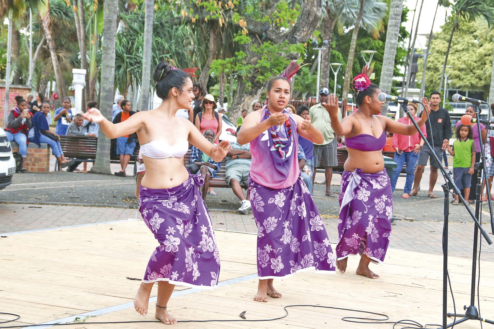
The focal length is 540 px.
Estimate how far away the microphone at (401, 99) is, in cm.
366.8
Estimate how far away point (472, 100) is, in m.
3.83
